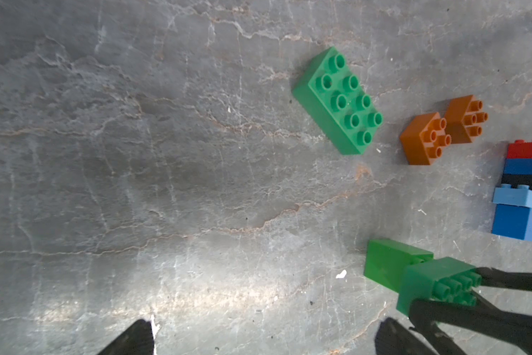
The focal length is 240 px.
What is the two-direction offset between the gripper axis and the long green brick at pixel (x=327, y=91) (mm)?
Right 41 mm, up 74 mm.
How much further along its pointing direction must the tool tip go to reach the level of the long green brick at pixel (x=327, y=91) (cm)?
10.0 cm.
